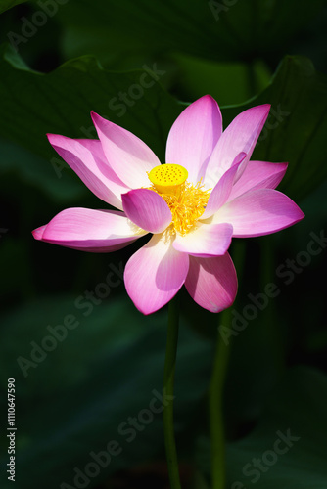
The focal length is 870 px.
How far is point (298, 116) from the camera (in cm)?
80.7
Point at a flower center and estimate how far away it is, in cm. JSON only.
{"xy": [179, 196], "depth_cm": 69.1}
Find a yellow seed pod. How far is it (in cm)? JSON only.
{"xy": [168, 178], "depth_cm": 67.6}
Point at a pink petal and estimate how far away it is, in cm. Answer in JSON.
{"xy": [89, 230], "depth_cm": 64.2}
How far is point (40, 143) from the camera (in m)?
0.866
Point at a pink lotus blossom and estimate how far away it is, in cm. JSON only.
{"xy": [174, 202], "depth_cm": 68.9}
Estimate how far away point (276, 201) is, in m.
0.620
